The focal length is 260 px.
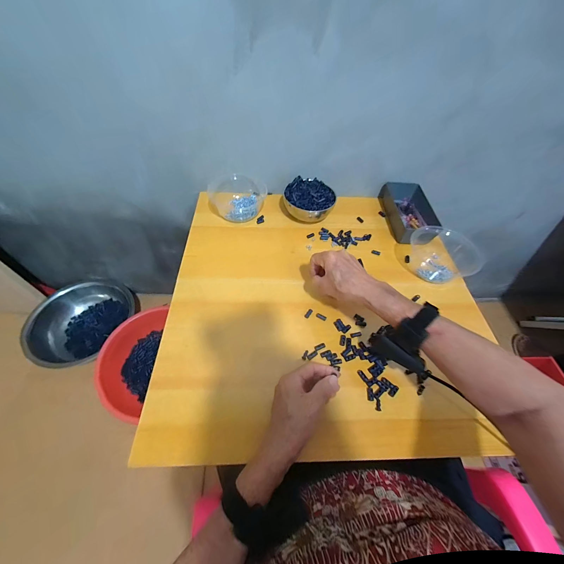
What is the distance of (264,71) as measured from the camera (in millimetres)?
481

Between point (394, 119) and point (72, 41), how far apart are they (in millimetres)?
637

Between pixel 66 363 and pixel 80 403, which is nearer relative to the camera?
pixel 66 363

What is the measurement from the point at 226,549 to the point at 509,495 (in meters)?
0.367

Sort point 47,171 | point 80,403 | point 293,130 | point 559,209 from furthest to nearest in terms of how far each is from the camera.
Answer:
point 80,403 → point 559,209 → point 47,171 → point 293,130

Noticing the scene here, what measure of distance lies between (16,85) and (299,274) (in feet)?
2.181

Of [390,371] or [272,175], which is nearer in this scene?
[390,371]

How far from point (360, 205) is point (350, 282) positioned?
0.376 metres

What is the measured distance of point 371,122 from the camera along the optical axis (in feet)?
1.901

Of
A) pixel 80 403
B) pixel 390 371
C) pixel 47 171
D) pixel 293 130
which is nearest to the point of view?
pixel 390 371

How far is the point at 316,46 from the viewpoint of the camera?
45.5 cm

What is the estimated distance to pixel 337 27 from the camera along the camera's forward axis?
0.440m

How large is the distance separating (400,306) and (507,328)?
3.690ft

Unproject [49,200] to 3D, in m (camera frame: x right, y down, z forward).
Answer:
(-0.637, -0.225, 0.707)

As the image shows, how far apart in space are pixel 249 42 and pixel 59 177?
0.574m

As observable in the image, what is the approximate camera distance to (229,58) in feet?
1.529

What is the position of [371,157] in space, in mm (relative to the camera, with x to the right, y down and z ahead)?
(220, -309, 637)

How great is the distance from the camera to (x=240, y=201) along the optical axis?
639 millimetres

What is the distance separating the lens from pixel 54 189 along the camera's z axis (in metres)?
0.684

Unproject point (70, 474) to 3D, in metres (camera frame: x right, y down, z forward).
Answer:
(-0.748, 0.682, 0.911)

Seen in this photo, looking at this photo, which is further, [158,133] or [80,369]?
[80,369]

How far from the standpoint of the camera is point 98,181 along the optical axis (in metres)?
0.665

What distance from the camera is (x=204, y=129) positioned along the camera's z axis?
0.568m
